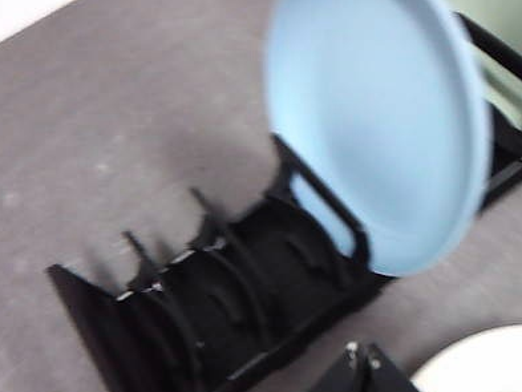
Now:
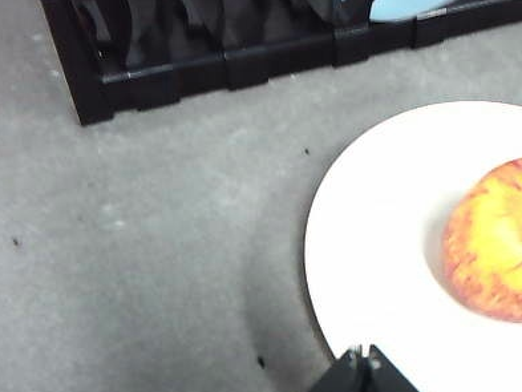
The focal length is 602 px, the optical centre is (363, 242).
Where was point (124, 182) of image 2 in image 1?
out of view
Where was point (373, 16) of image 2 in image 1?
[373, 269]
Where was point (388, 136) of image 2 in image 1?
out of view
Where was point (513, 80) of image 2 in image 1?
[512, 266]
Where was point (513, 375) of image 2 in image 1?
out of view
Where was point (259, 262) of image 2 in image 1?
out of view
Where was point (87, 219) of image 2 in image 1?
out of view
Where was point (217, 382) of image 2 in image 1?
out of view
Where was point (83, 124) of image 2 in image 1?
out of view
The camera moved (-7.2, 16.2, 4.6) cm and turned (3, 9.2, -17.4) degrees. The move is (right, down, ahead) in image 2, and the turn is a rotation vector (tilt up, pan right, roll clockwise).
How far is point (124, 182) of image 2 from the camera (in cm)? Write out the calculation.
In image 1: out of view, so can't triangulate
Depth ≈ 30.1 cm
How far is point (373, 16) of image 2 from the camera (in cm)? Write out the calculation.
In image 1: (373, 269)
Lens distortion: small
Corrected for the turn = (373, 269) rotated by (-3, -9.2, 17.4) degrees = (264, 288)
Disparity in y = 288 - 16 = 272 px
Pixels from centre = 288 - 242 = 46 px
Depth = (focal length * move down - pixels from centre * move ahead) / disparity = (602 * 16.2 - 46 * 4.6) / 272 = (9752.4 - 211.6) / 272 = 9540.8 / 272 = 35.1 cm
